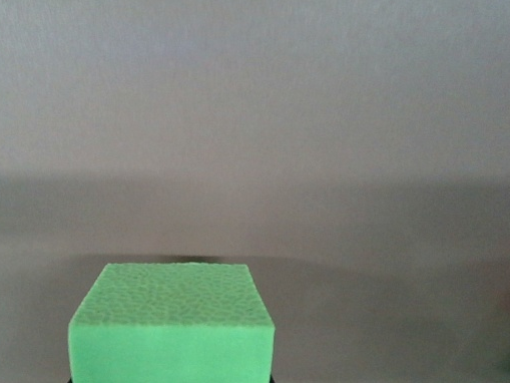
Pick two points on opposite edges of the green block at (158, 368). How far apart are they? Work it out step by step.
Physical size ≈ 6.0 cm
Endpoints: (71, 368), (270, 368)
Apparent size = 270 - 71 = 199 px
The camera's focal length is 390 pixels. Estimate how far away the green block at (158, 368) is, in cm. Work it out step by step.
Depth = focal length · physical size / apparent size = 390 · 6.0 / 199 = 11.8 cm
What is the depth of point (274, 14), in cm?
16.0
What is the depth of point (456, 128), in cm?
17.1
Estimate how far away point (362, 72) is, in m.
0.166
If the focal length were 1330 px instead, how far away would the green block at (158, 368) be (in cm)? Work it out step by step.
Depth = focal length · physical size / apparent size = 1330 · 6.0 / 199 = 40.1 cm
